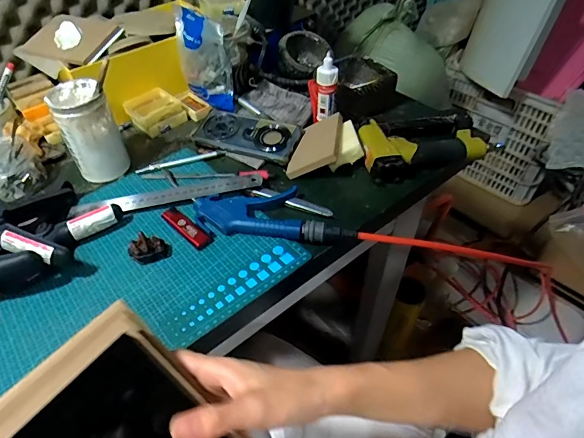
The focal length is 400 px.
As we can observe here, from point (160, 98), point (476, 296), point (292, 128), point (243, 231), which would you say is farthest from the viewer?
point (476, 296)

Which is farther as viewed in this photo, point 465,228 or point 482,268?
point 465,228

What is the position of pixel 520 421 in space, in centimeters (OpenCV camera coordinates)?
(17.6, 15.7, 32.1)

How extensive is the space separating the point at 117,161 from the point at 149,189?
66mm

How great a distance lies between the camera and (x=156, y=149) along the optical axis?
2.125 feet

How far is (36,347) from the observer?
1.344 feet

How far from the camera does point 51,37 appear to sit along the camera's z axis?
24.87 inches

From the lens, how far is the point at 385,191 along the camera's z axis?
581 millimetres

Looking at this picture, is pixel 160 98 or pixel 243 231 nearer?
pixel 243 231

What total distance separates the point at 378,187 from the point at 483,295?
3.043 ft

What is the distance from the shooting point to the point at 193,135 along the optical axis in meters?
0.637

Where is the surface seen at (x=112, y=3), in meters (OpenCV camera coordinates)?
(-0.328, -0.392, 0.714)

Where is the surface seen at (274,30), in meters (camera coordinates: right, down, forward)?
(-0.035, -0.362, 0.767)

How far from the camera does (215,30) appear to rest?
586mm

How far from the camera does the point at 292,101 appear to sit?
28.20 inches

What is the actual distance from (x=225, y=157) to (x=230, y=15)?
271mm

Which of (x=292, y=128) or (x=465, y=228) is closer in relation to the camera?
(x=292, y=128)

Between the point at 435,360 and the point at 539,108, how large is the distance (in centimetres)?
117.0

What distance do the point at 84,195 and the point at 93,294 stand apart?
0.606 feet

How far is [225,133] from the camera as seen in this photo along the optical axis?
0.633m

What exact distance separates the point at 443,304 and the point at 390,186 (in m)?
0.769

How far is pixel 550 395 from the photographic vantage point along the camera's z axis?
0.285m

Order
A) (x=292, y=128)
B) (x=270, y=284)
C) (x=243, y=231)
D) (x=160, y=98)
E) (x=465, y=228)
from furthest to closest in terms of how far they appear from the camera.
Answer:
(x=465, y=228), (x=160, y=98), (x=292, y=128), (x=243, y=231), (x=270, y=284)
